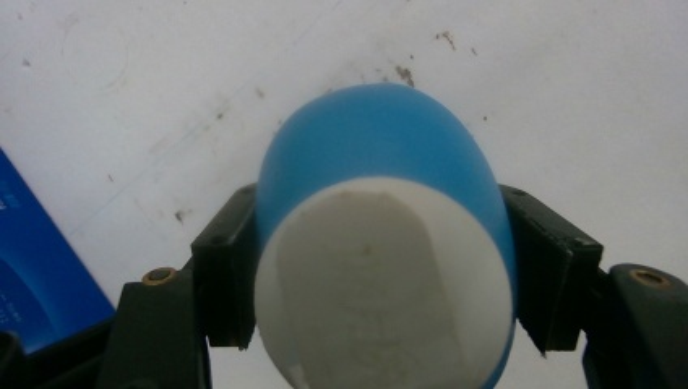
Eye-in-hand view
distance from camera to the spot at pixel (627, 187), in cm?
Approx. 21.2 cm

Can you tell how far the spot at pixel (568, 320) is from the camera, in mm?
Approx. 73 mm

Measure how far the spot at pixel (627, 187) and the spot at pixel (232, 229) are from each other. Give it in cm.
Approx. 23.9 cm

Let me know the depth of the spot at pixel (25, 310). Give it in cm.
Approx. 20.9 cm

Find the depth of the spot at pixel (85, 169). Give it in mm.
Approx. 252 mm

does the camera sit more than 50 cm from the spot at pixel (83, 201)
No

